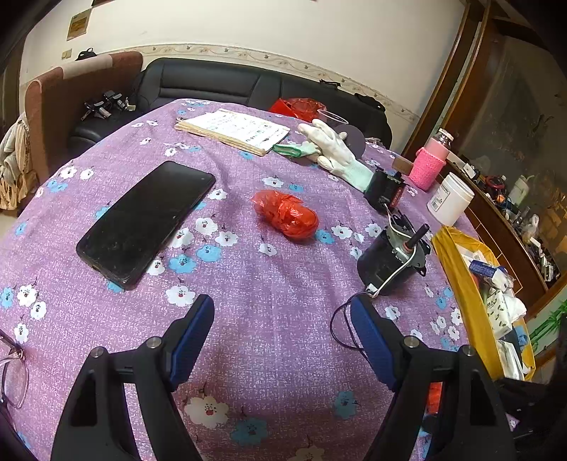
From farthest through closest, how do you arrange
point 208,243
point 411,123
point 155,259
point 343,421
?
point 411,123
point 208,243
point 155,259
point 343,421

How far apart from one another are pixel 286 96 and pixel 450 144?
106.8cm

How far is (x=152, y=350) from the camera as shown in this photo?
63 millimetres

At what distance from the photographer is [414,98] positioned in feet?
4.324

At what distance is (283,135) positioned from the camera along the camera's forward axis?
0.427 m

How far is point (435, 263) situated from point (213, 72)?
1.499 metres

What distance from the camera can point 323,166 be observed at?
1.198 ft

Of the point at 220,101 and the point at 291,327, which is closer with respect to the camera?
the point at 291,327

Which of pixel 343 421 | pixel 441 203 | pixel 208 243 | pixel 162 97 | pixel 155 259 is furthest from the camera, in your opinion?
pixel 162 97

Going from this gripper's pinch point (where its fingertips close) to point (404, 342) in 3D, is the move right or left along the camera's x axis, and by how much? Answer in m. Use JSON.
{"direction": "right", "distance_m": 0.047}

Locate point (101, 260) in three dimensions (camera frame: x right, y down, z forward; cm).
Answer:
(-14.7, 1.8, 13.0)

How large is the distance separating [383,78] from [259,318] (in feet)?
6.221

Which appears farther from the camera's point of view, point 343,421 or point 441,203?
point 441,203

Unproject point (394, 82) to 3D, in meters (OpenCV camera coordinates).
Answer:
(0.904, -1.260, 1.248)

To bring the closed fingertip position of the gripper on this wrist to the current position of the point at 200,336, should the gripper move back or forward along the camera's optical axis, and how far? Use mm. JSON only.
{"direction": "back", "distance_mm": 42}

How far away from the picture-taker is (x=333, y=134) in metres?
0.378

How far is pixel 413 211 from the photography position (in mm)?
378

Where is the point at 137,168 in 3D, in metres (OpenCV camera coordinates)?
(-0.188, -0.090, 0.226)

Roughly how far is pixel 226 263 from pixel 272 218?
0.067m

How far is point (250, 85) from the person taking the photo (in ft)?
3.655

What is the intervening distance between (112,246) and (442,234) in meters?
0.442

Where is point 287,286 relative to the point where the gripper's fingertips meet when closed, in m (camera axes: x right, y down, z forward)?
(0.004, 0.006, 0.052)

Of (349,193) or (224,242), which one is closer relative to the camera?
(224,242)

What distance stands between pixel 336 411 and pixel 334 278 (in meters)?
0.123

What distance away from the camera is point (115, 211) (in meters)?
0.165

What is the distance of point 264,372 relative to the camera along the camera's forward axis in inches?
4.99

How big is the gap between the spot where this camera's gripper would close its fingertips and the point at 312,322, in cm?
5.3
